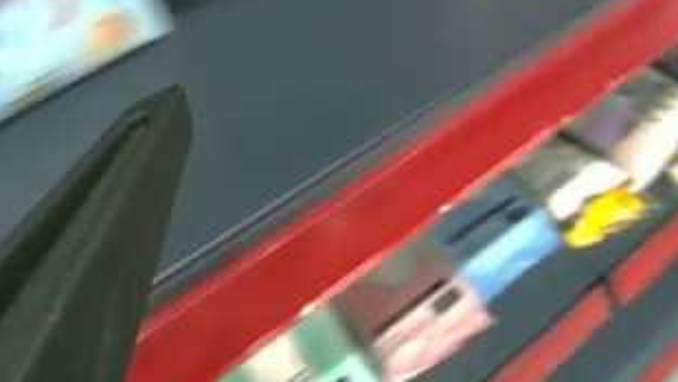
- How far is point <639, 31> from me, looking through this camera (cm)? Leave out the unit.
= 35.5
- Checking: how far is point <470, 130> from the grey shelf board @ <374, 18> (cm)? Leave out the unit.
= 8.0
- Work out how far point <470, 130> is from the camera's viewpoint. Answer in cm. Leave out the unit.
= 31.7
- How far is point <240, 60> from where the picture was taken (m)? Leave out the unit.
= 0.345
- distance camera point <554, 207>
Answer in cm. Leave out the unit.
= 72.5
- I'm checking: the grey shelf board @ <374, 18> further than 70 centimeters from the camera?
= no
